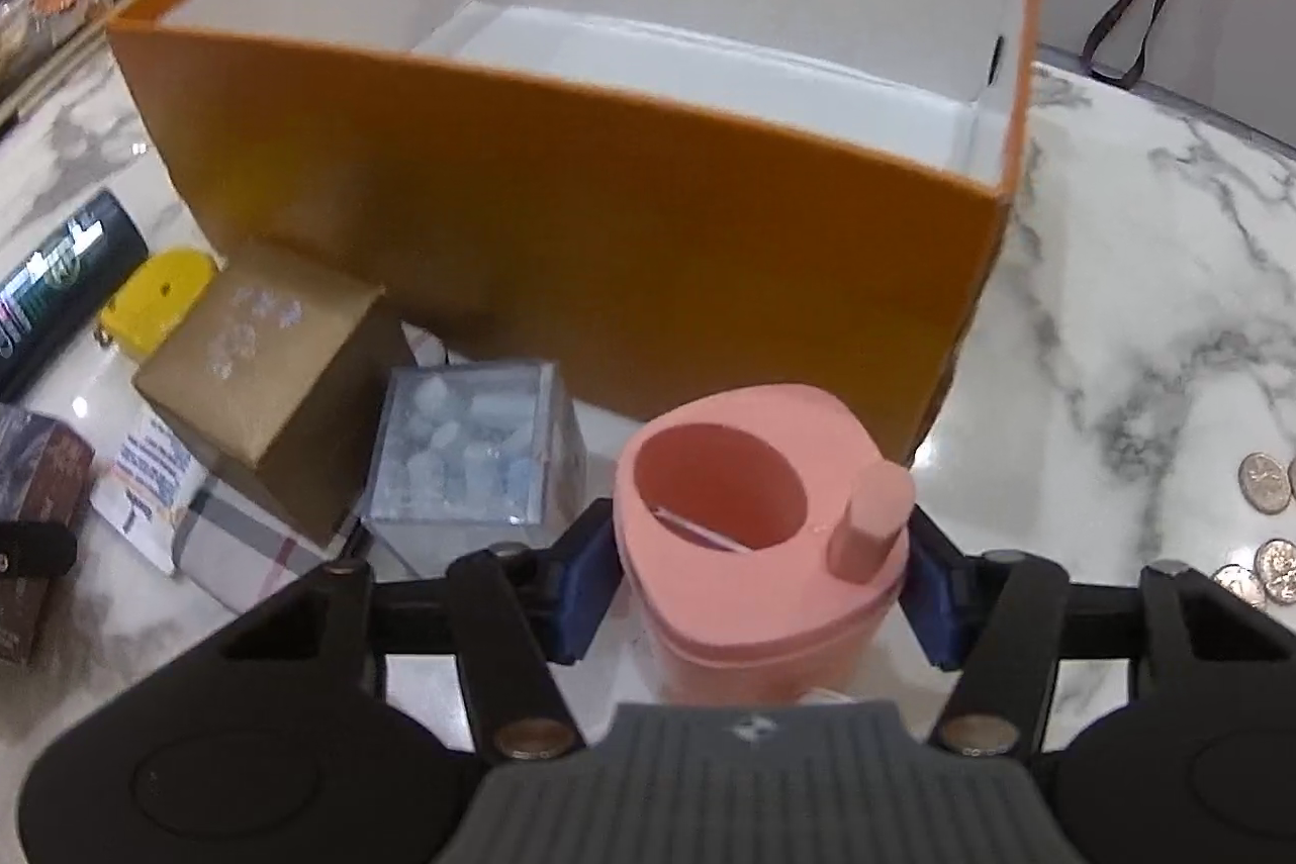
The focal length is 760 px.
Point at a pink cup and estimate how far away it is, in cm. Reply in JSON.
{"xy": [762, 513], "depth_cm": 13.2}
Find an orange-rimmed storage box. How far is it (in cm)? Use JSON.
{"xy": [667, 112], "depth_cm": 12.5}
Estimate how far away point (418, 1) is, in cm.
33.7
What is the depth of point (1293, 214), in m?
0.317
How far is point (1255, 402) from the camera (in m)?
0.242
